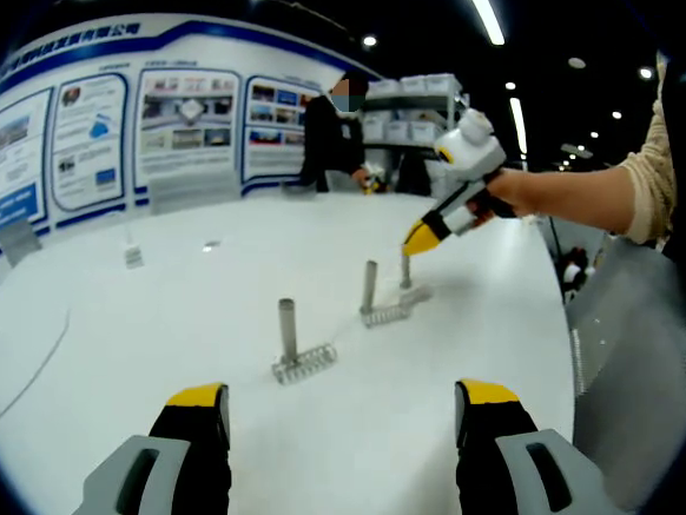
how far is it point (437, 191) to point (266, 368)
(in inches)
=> roughly 94.1 in
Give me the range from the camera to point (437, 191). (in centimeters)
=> roughly 223.7 cm
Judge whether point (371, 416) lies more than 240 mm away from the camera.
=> nope
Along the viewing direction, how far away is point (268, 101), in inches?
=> roughly 81.0 in
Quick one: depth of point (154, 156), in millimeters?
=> roughly 1456 mm
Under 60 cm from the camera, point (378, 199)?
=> nope
